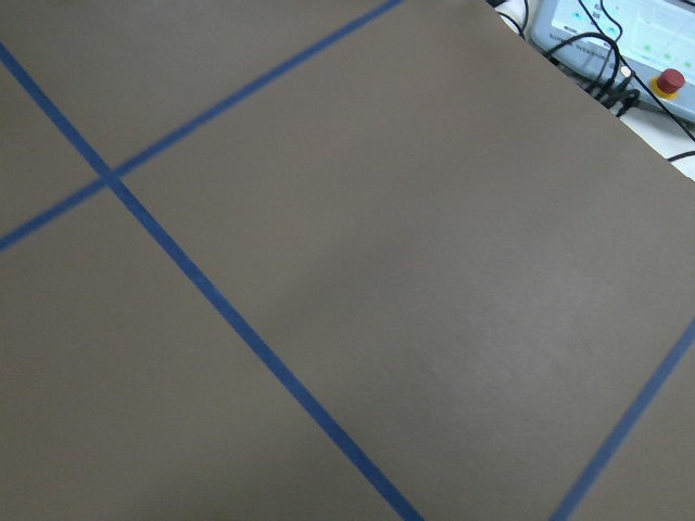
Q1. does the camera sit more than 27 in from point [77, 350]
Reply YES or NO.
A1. NO

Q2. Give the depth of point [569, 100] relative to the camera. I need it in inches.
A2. It's about 19.2 in away.

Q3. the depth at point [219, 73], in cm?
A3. About 43.7 cm.

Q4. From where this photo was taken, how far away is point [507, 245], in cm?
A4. Its depth is about 41.4 cm.

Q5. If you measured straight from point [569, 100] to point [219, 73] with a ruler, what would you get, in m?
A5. That's roughly 0.331 m.

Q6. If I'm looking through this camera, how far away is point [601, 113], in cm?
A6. It's 48.7 cm away.

